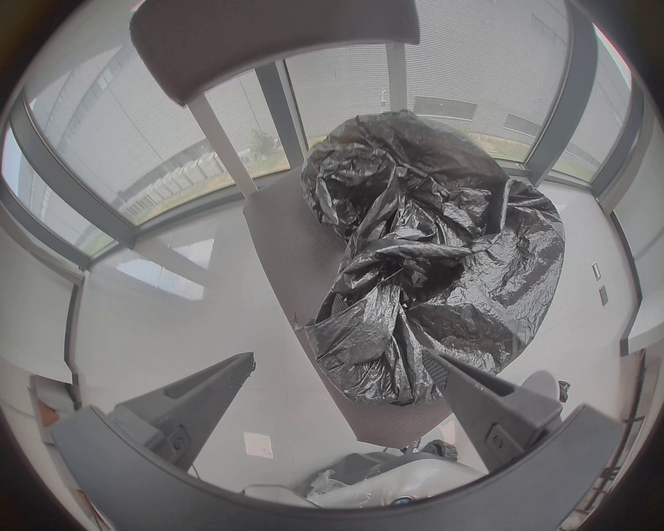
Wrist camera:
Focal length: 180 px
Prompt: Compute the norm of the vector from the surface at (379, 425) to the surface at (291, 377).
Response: about 49.2 centimeters

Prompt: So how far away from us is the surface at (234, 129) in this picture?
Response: about 58.6 centimeters

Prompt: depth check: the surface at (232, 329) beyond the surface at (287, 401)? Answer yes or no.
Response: yes

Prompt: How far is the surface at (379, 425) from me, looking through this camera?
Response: about 11.4 centimeters

